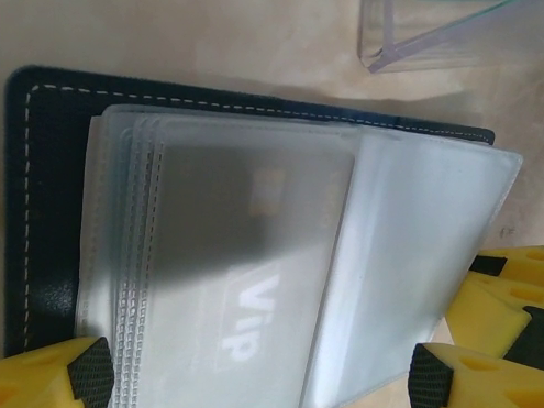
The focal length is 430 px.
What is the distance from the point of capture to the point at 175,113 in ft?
0.297

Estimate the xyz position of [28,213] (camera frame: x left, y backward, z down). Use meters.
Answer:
(0.046, -0.080, 0.002)

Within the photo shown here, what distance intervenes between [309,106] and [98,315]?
2.84 inches

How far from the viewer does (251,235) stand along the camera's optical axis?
0.337 ft

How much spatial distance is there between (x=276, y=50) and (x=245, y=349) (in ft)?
0.249

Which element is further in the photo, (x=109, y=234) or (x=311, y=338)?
(x=311, y=338)

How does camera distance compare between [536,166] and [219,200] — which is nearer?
[219,200]

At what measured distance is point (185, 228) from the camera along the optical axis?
0.093 metres

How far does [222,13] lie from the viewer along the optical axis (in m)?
0.093

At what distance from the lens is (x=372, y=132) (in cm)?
11.8

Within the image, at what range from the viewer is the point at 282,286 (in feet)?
0.374

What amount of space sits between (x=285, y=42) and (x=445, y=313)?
0.121m

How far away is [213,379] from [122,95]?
7.3cm

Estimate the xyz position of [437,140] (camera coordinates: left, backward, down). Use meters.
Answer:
(-0.049, -0.129, -0.019)

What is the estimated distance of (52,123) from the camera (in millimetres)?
78

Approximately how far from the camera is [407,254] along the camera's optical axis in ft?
0.452

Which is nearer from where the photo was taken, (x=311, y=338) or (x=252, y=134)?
(x=252, y=134)

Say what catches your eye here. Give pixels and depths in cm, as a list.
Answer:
- grey credit card (243,255): 10.3 cm
